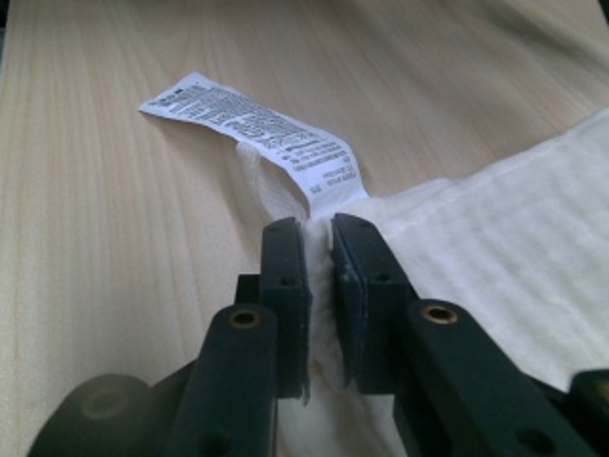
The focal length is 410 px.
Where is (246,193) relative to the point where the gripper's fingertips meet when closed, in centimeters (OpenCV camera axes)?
(-2.0, -2.0, 1.8)

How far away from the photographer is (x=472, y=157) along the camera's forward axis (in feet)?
0.454

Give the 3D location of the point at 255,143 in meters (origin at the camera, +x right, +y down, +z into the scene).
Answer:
(-0.016, -0.027, 0.131)

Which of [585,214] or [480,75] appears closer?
[585,214]

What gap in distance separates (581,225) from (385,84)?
0.081 metres

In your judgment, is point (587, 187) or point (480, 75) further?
point (480, 75)

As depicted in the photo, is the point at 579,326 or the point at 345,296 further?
the point at 579,326

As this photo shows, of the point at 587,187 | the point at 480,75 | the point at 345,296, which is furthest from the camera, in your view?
the point at 480,75

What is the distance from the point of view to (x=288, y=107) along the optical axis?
15.3cm

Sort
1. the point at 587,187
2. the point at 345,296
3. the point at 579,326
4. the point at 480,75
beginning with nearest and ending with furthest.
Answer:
the point at 345,296
the point at 579,326
the point at 587,187
the point at 480,75

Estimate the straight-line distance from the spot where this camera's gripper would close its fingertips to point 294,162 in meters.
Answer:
0.027

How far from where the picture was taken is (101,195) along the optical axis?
0.433ft

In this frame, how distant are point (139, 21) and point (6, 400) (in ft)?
0.542

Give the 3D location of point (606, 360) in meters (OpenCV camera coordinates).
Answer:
(0.072, 0.032, 0.103)

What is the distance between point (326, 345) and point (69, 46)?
7.00 inches

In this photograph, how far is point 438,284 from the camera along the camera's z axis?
0.113m

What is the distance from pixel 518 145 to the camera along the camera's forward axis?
14.1cm

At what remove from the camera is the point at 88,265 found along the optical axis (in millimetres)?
118

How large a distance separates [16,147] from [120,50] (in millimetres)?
62

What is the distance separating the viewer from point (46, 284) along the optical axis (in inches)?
4.51

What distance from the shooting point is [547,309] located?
0.361 feet

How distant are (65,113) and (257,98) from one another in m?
0.075

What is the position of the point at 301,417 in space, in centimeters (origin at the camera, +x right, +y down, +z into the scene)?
(-0.1, 4.0, 8.6)

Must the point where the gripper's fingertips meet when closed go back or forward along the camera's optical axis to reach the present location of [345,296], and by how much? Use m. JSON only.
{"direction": "back", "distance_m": 0.028}

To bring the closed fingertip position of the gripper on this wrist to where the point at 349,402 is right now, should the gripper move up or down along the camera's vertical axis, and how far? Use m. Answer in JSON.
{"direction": "down", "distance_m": 0.027}

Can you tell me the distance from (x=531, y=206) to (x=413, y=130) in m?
0.044

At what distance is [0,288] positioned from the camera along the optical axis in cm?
11.4
